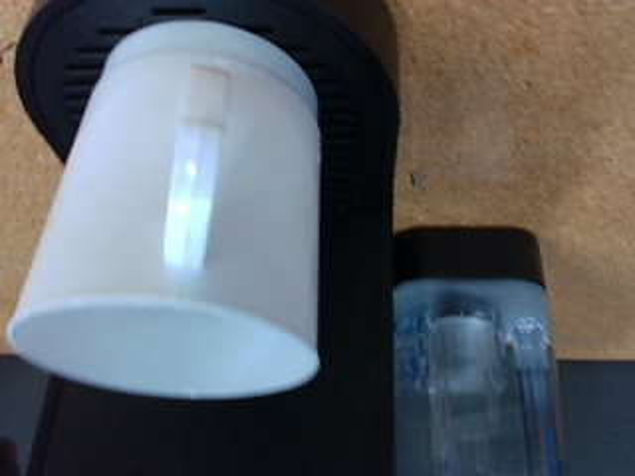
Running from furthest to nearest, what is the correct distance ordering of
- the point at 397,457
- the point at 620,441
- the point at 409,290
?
the point at 620,441
the point at 409,290
the point at 397,457

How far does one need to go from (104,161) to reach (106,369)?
0.208 feet

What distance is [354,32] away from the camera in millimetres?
160

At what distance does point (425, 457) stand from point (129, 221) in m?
0.193

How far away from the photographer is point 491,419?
0.915ft

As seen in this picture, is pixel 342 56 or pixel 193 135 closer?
pixel 193 135

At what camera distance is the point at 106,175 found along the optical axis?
0.432 ft

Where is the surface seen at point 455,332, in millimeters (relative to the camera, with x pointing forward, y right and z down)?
(298, 63, 47)

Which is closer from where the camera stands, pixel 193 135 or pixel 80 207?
pixel 193 135

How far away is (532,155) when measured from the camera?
25.4cm

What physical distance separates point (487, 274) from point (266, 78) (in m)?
0.176

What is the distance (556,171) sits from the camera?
0.861 ft

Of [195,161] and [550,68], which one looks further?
[550,68]

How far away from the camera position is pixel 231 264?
0.407 ft

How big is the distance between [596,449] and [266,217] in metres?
0.413

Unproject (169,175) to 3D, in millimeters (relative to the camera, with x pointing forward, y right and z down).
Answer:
(128, -33, -13)

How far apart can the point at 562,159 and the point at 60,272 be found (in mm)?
205

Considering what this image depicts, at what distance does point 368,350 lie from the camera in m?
0.211

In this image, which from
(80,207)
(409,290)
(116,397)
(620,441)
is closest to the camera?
(80,207)

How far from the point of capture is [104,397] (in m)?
0.206

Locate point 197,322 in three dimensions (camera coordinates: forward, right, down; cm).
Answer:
(17.3, -3.7, 2.4)

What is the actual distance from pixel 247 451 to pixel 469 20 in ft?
0.506

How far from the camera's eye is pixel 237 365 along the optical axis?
0.174 m
